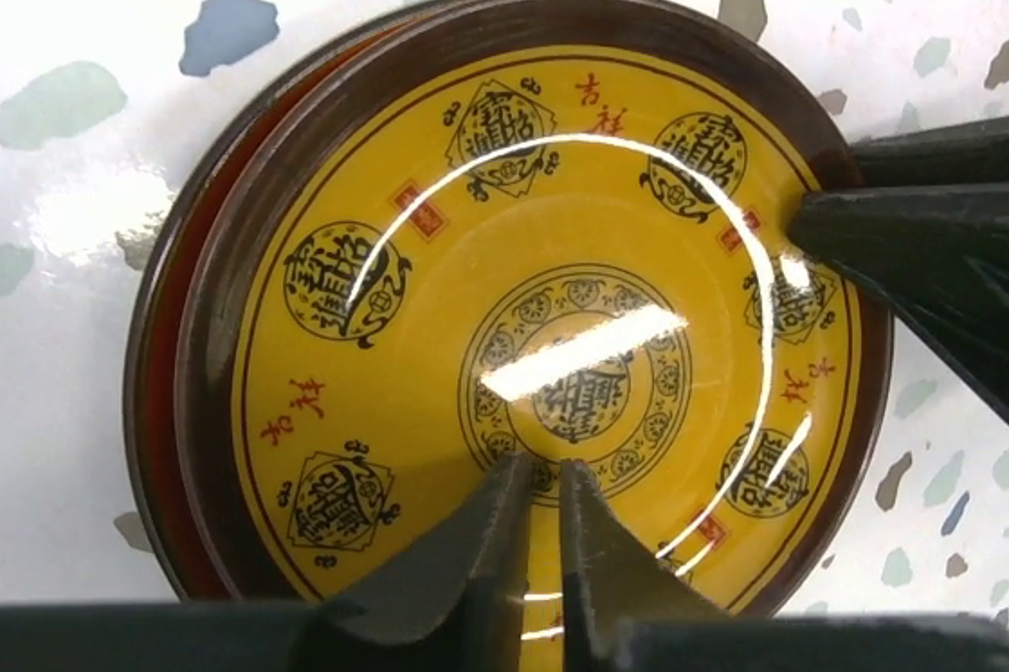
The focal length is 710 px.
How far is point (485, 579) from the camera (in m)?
0.091
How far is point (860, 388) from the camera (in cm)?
17.5
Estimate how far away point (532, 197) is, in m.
0.142
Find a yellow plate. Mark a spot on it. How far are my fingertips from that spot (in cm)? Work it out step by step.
Where the fingertips would meet: pixel (543, 471), depth ~ 14.8 cm
Yellow plate: pixel (537, 258), depth ~ 14.5 cm
Forward = object depth - fingertip depth = 14.5 - 14.8 = -0.3 cm
Right of the fingertips ~ -0.1 cm
Down from the fingertips ~ -4.4 cm
Distance = sqrt(forward**2 + right**2 + down**2) = sqrt((-0.3)**2 + (-0.1)**2 + (-4.4)**2) = 4.4 cm
